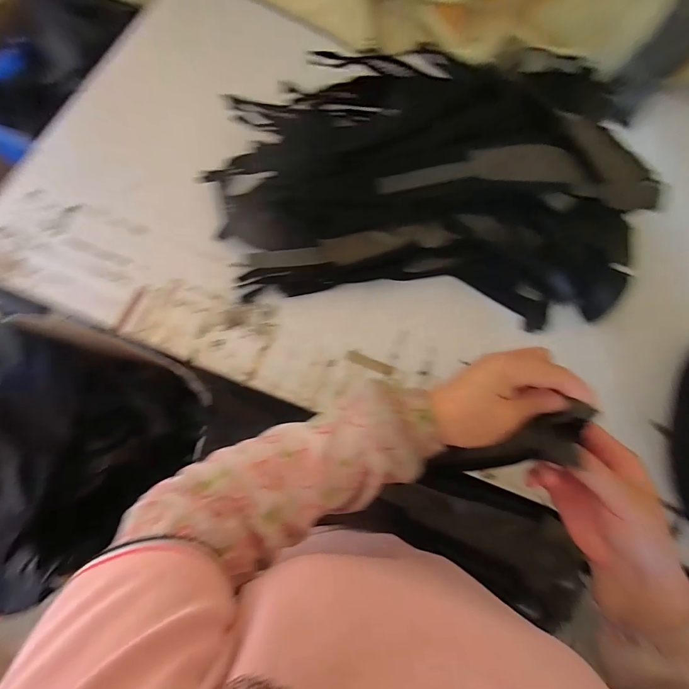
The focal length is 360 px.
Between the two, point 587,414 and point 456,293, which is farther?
point 456,293

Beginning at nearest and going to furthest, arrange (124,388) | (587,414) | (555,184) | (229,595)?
(229,595)
(587,414)
(555,184)
(124,388)

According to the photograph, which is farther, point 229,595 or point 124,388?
point 124,388

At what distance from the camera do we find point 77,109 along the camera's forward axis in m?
0.59

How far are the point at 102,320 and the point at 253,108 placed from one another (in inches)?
14.45

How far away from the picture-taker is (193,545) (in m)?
0.23

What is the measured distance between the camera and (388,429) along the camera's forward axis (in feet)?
0.90

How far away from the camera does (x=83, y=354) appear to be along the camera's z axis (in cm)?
85.5

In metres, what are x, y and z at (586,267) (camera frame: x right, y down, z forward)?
(0.321, -0.102, 0.479)

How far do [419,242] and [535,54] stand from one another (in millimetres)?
399

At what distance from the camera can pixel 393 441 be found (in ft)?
0.90

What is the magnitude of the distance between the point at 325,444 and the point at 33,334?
829mm

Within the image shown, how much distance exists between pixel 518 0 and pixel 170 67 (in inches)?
24.97

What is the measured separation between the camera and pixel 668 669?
0.868ft

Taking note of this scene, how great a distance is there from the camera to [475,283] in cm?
50.2

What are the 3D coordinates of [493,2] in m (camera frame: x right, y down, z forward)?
(0.253, -0.581, 0.613)

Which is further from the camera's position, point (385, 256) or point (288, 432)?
point (385, 256)

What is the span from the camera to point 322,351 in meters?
0.48

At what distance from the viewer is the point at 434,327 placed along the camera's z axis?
487mm

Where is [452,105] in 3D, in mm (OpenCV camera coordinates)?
(158, -350, 528)

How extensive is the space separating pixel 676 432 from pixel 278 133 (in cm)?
67.3

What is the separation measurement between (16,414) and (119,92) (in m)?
0.67

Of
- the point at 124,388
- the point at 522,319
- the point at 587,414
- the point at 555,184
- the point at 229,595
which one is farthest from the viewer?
the point at 124,388
